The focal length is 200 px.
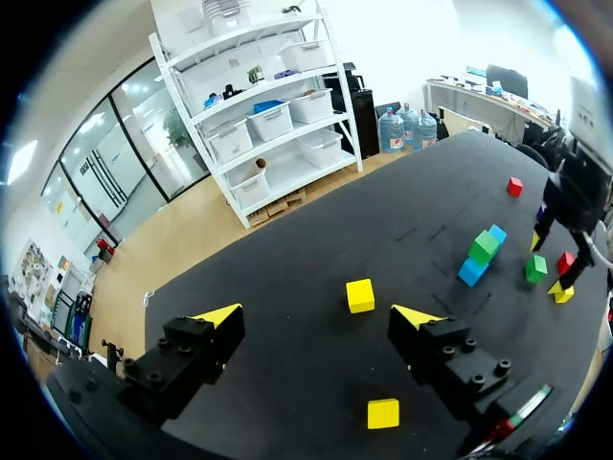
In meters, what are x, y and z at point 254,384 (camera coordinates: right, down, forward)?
(-0.077, 0.189, 0.192)

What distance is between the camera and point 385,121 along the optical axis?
64.10 inches

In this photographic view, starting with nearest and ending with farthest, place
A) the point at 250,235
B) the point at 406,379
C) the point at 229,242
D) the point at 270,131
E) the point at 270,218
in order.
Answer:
the point at 406,379 < the point at 250,235 < the point at 270,131 < the point at 229,242 < the point at 270,218

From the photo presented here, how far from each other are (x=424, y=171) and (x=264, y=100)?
5.032ft

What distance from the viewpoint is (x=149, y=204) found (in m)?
2.22

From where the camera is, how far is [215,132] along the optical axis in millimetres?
1071

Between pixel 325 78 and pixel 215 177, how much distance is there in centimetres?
126.3

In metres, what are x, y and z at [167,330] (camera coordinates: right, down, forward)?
(-0.062, 0.040, 0.061)

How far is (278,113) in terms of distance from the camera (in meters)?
1.13

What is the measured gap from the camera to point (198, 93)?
3.593ft

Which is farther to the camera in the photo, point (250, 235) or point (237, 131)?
point (237, 131)

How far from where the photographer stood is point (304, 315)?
0.818 feet

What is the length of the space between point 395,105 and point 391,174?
2.09 m

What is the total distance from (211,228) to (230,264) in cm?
156.6

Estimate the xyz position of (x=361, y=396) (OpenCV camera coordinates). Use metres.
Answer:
(0.050, 0.177, 0.163)

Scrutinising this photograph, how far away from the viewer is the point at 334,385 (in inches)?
7.04

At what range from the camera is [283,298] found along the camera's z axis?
0.27 metres

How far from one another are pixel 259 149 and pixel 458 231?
1248 millimetres

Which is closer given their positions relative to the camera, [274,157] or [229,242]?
[229,242]

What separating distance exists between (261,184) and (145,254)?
5.548 feet

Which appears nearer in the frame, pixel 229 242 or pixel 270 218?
pixel 229 242

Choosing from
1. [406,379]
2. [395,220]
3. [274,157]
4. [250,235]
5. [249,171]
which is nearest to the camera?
[406,379]

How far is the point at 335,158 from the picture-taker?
1562mm
